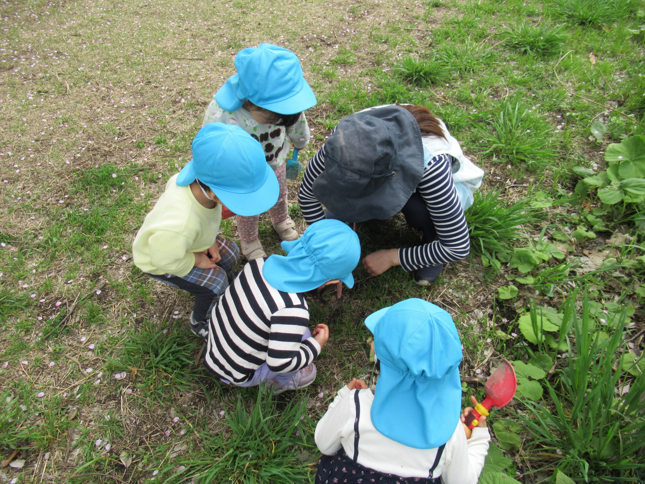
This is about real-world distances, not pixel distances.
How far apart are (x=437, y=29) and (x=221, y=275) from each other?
345cm

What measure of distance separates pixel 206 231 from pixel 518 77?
2992mm

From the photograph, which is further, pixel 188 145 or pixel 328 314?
pixel 188 145

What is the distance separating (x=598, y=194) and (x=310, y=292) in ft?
6.15

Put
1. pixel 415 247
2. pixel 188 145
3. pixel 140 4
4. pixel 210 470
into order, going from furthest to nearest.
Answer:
pixel 140 4 > pixel 188 145 > pixel 415 247 > pixel 210 470

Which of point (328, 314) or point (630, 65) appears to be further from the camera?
point (630, 65)

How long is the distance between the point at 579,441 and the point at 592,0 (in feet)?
14.0

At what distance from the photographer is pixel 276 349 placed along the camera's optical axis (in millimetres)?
1414

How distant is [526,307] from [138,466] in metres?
2.05

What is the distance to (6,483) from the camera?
1530 mm

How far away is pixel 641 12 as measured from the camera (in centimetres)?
356

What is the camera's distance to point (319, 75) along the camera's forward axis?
11.0 feet

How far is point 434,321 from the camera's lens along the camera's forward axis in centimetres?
106

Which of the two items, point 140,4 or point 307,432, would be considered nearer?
point 307,432

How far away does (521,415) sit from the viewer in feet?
5.32

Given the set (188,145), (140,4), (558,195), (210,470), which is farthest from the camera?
(140,4)

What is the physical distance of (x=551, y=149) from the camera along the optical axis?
2.58 m

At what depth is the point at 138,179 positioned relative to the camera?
8.75ft

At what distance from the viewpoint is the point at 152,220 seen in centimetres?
154

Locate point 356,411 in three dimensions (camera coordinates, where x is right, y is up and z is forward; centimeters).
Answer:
(12, -58, 124)

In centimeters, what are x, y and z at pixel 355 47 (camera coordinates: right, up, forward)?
(34, 197, 367)

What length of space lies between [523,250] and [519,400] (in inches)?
33.2

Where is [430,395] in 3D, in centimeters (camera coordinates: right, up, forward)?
(33, -47, 110)
